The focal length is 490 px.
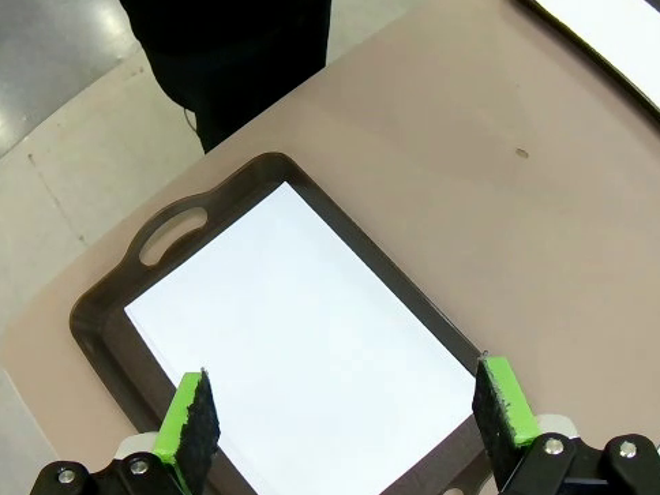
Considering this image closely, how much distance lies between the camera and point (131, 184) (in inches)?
59.34

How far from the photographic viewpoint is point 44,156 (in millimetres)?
1541

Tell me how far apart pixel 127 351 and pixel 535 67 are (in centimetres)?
60.1

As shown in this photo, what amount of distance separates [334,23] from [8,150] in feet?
4.372

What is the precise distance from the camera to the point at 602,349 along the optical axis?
477mm

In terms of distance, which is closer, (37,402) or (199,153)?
(37,402)

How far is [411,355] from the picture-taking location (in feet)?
1.538

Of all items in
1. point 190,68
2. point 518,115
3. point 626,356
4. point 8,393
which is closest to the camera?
point 626,356

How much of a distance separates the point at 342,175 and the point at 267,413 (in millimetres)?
261

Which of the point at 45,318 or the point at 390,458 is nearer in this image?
the point at 390,458

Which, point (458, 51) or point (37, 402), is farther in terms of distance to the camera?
point (458, 51)

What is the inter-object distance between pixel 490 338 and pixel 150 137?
1.408 m

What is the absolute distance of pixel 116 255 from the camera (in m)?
0.492

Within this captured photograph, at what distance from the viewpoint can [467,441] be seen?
17.47 inches

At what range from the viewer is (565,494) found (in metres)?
0.090

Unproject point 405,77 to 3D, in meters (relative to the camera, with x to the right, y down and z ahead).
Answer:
(0.094, -0.207, 0.573)

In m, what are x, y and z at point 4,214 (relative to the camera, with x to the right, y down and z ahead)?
(-1.143, -0.102, 1.467)

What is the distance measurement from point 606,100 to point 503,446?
0.625 meters

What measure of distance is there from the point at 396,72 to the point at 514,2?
24.3 centimetres

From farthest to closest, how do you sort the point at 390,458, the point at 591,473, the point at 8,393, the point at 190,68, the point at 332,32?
the point at 332,32 > the point at 8,393 > the point at 190,68 > the point at 390,458 > the point at 591,473

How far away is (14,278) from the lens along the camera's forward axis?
55.07 inches

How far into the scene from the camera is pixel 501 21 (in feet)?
2.000

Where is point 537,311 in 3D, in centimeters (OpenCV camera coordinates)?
(22.1, 7.0, 48.9)
